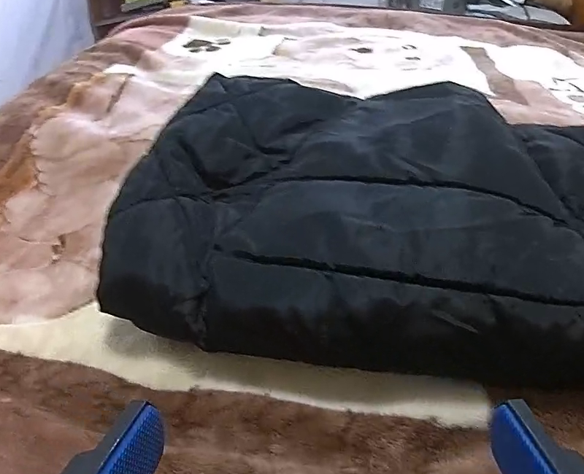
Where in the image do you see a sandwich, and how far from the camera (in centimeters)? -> I can't spot any sandwich.
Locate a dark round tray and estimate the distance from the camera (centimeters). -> I can't tell, because I don't see any dark round tray.
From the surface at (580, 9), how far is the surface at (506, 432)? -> Straight line: 206.4 centimetres.
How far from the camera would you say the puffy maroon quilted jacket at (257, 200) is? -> I can't tell, because I don't see any puffy maroon quilted jacket.
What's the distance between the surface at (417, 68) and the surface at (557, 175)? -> approx 56.3 centimetres
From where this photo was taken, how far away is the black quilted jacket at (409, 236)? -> 29.0 centimetres, roughly.
